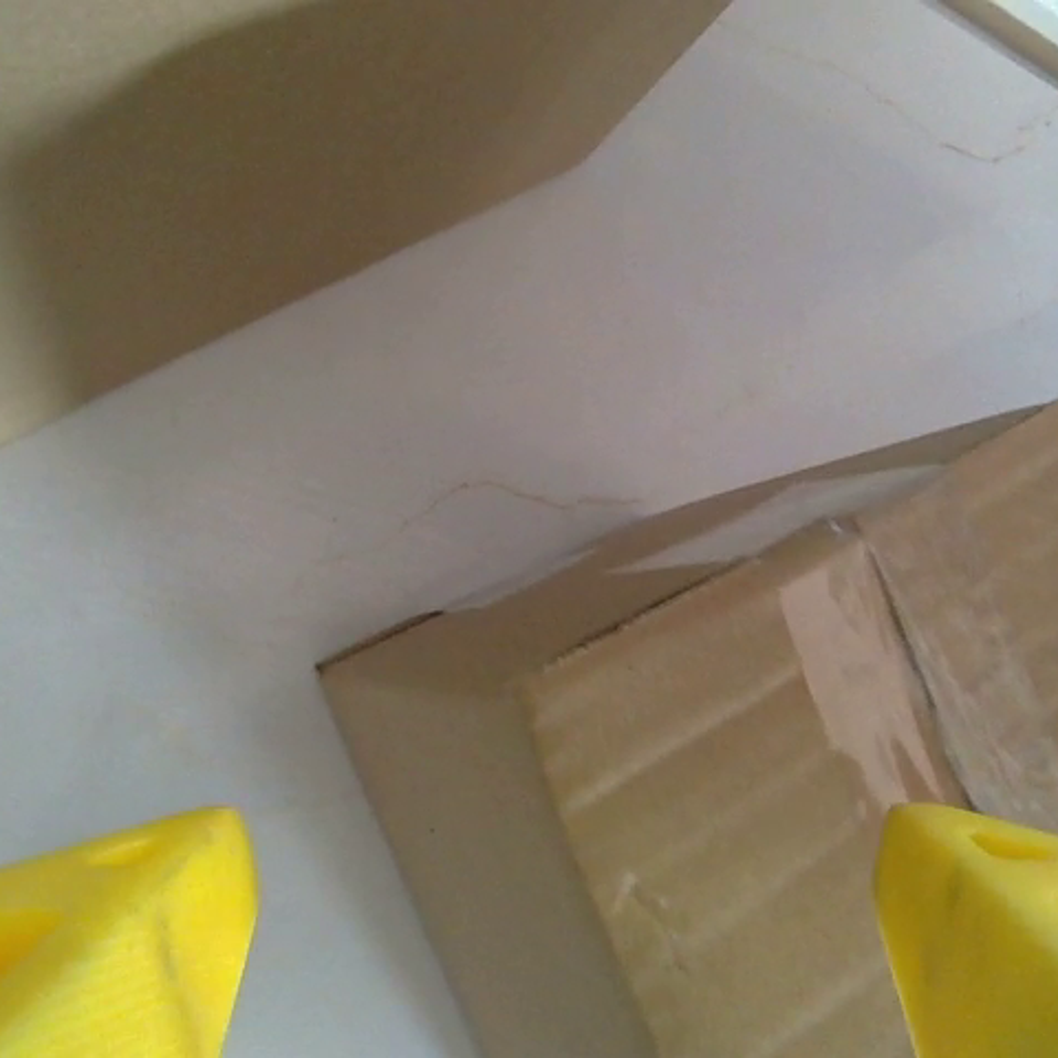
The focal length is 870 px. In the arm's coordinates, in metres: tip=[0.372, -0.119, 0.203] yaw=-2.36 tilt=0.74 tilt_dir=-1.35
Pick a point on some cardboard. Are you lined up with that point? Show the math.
Cardboard: pixel (633, 761)
Spot straight below the gripper: (295, 739)
Offset right in the picture ~ 0.020 m
Offset up in the picture ~ 0.006 m, after correcting for the viewing angle (in raw pixels, the point is below the landing spot)
Picture right, in the arm's axes = (cos(yaw), sin(yaw)) = (cos(-2.36), sin(-2.36)) = (-0.710, -0.704)
Picture up, in the arm's axes = (-sin(yaw), cos(yaw)) = (0.704, -0.710)
Move = offset right * picture right + offset up * picture up = 0.020 * (-0.710, -0.704) + 0.006 * (0.704, -0.710) = (-0.010, -0.018) m
Target = tip + move = (0.372, -0.119) + (-0.010, -0.018) = (0.362, -0.137) m
Distance to move = sqrt((-0.010)**2 + (-0.018)**2) = 0.021 m
Lined up (within 0.02 m)? 0.021 >= 0.02, so no
